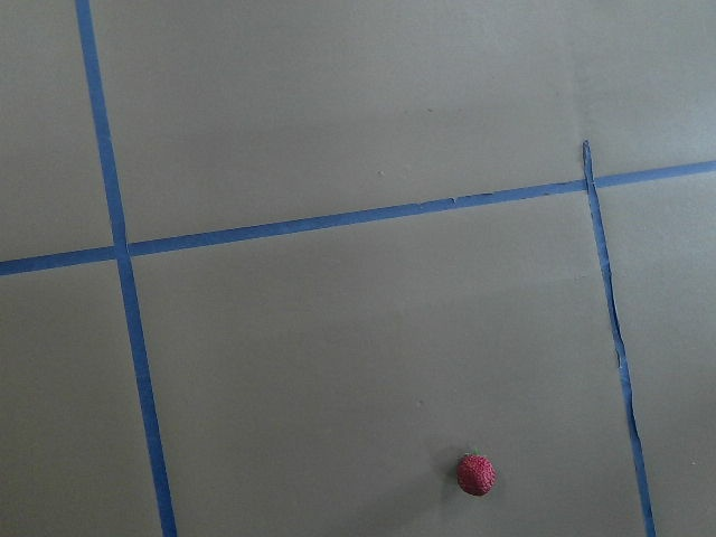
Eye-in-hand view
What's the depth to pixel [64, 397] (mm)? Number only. 370
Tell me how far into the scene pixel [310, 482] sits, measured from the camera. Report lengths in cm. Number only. 40.5
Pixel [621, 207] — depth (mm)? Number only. 479
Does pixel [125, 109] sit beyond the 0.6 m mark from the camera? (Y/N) N.
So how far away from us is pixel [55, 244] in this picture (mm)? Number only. 374
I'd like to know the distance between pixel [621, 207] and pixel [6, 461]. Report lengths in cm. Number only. 53.7
